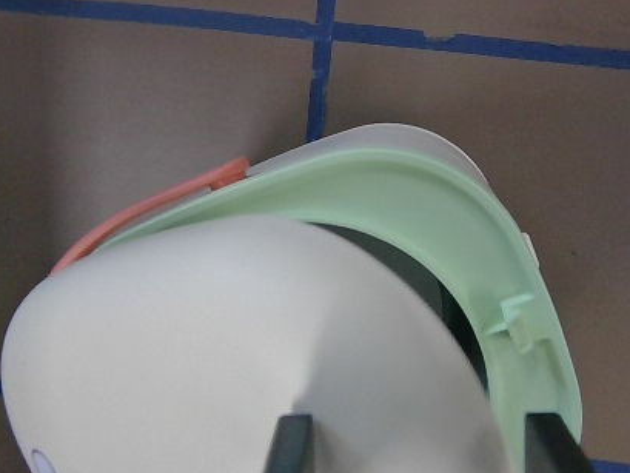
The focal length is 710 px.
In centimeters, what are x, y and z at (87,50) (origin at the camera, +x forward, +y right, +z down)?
(40.9, -12.9, -10.6)

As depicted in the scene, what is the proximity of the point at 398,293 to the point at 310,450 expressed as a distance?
4.7 cm

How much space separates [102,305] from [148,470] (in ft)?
0.152

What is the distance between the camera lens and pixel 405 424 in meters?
0.164

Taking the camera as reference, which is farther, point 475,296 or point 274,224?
point 475,296

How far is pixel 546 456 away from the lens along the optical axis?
13.8cm

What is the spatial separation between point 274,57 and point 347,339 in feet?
0.840

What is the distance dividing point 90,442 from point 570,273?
0.284 m

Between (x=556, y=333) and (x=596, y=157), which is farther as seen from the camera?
(x=596, y=157)

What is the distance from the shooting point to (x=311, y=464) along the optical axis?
0.154 metres

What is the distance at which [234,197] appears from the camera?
0.246 meters

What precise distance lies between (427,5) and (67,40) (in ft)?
0.670

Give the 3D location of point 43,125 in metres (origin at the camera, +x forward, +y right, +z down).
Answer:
(0.426, -0.158, -0.065)

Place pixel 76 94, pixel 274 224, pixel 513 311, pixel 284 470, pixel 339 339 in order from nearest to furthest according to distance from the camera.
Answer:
pixel 284 470, pixel 339 339, pixel 274 224, pixel 513 311, pixel 76 94

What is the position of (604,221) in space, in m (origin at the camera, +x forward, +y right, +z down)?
(0.386, 0.161, -0.008)

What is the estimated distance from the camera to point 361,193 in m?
0.234

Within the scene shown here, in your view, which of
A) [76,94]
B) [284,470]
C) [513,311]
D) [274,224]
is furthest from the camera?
[76,94]

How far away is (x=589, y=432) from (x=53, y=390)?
32.7 centimetres

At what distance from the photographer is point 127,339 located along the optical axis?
191 mm

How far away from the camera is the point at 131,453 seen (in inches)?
7.91

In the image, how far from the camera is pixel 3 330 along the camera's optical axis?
18.50 inches

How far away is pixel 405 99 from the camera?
38.7 cm

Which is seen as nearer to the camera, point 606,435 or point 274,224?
point 274,224
